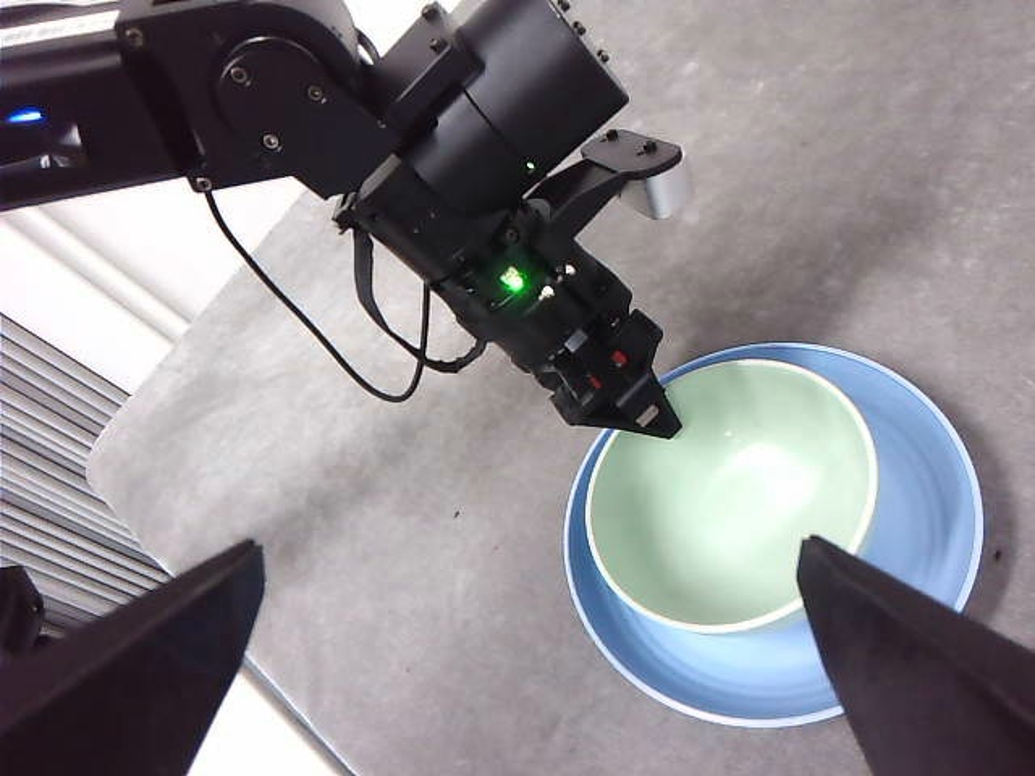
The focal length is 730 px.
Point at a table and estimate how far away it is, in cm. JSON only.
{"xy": [406, 535], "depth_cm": 48.6}
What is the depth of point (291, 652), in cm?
47.8
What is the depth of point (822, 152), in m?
0.499
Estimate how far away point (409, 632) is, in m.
0.443
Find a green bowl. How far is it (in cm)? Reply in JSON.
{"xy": [728, 487], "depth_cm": 38.5}
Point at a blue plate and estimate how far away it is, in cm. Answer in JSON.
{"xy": [925, 518], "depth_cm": 34.0}
